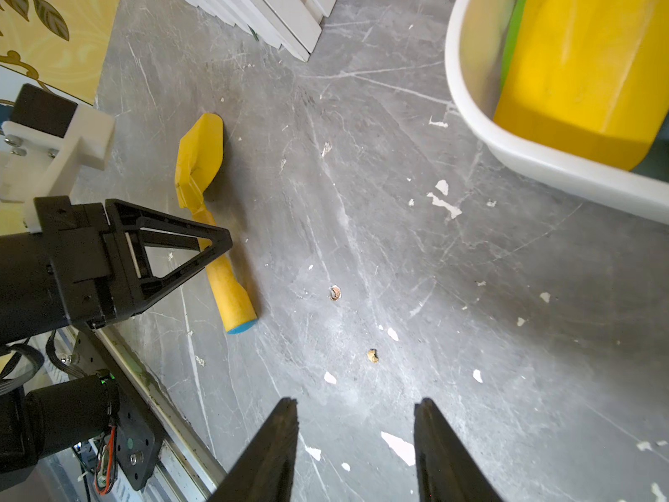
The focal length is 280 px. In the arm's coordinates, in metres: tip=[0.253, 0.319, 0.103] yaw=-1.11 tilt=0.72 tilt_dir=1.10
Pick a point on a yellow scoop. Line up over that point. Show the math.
Yellow scoop: at (198, 164)
Where the gripper would land: (422, 352)
Error right in the image ≈ -0.191 m
Error up in the image ≈ 0.139 m
Image right, in the arm's axes = (cos(yaw), sin(yaw)) = (cos(-1.11), sin(-1.11)) = (0.445, -0.896)
Image up, in the arm's axes = (-sin(yaw), cos(yaw)) = (0.896, 0.445)
Move = error right × image right + error up × image up = -0.191 × (0.445, -0.896) + 0.139 × (0.896, 0.445) = (0.040, 0.233) m
New position = tip + move = (0.253, 0.319) + (0.040, 0.233) = (0.293, 0.552) m
Length of the move = √(0.040² + 0.233²) = 0.236 m
Lined up before the move (within 0.02 m)? 0.236 ≥ 0.02, so no
